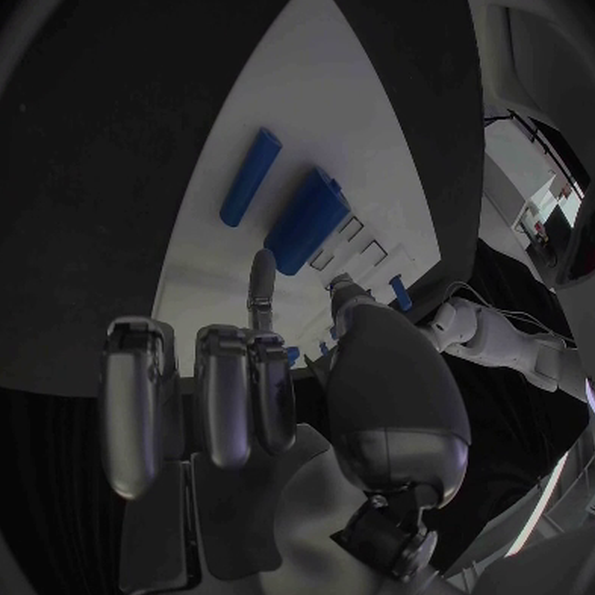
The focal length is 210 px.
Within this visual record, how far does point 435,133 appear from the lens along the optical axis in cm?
13.4

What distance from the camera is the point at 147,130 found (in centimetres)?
7.5

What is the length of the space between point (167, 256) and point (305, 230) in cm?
10.3

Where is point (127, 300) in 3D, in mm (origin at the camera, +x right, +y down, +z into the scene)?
(-154, 1, 147)

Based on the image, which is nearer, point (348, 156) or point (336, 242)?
point (348, 156)

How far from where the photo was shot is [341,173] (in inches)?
5.46

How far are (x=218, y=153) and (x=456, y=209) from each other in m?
0.30

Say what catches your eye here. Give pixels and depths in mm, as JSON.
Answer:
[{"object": "thinner cylinder", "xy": [250, 179], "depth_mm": 103}, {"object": "thick cylinder", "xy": [308, 221], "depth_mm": 125}]

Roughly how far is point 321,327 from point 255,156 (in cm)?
27.2

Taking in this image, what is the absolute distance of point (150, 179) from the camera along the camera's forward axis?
0.09 meters

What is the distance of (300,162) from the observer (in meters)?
0.12

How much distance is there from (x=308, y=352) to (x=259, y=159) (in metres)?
0.36

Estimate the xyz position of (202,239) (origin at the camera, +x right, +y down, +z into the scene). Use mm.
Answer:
(-69, -34, 136)

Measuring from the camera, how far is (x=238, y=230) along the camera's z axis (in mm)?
143

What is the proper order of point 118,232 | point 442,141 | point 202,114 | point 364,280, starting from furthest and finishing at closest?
point 364,280 > point 442,141 > point 118,232 > point 202,114

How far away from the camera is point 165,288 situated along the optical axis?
154 mm

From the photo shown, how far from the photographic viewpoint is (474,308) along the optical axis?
397mm

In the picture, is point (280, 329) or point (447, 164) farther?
point (280, 329)
